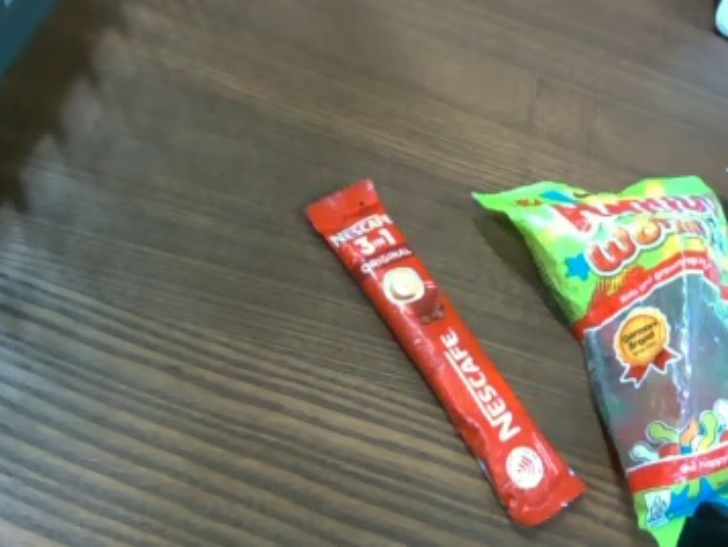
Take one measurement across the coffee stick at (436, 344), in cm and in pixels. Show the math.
Real span ~ 15.8 cm
Edge pixels: (331, 195), (555, 513)
Apparent span = sqrt((555 - 331)**2 + (513 - 195)**2) = 389 px
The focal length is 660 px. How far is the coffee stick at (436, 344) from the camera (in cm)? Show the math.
Distance from the camera = focal length * real span / apparent span = 660 * 15.8 / 389 = 26.8 cm
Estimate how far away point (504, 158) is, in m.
0.341
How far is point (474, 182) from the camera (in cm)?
32.7
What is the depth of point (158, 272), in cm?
26.0
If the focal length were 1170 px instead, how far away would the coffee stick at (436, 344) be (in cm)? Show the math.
Distance from the camera = focal length * real span / apparent span = 1170 * 15.8 / 389 = 47.5 cm
